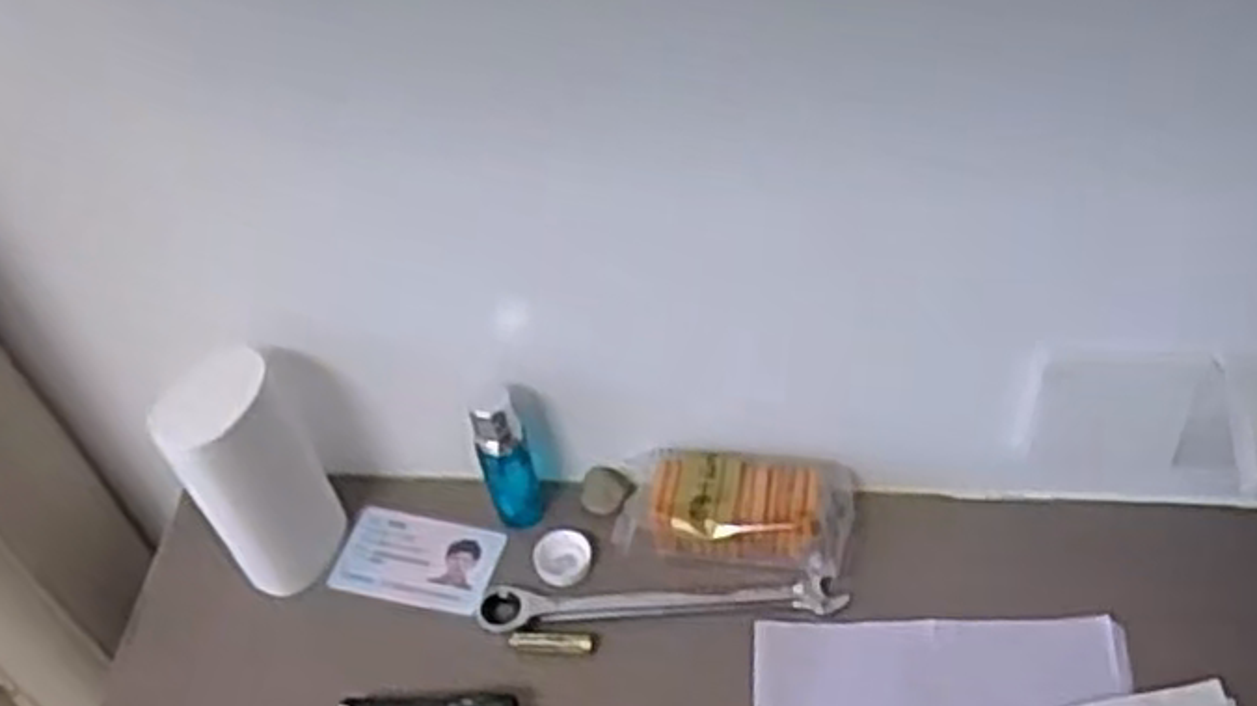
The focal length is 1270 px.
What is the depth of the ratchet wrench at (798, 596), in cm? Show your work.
Edges: (477, 611), (851, 599)
Real size across the line of sight ≈ 21.2 cm
Size in the image = sqrt((851 - 477)^2 + (611 - 599)^2) = 374 px
Depth = focal length * real size / size in the image = 1270 * 21.2 / 374 = 72.0 cm
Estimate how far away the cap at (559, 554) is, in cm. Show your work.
Edges: (531, 558), (594, 558)
Real size across the line of sight ≈ 3.6 cm
Size in the image = 594 - 531 = 63 px
Depth = focal length * real size / size in the image = 1270 * 3.6 / 63 = 72.6 cm
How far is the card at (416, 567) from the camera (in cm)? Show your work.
Edges: (344, 543), (493, 575)
Real size across the line of sight ≈ 8.7 cm
Size in the image = sqrt((493 - 344)^2 + (575 - 543)^2) = 152 px
Depth = focal length * real size / size in the image = 1270 * 8.7 / 152 = 72.7 cm
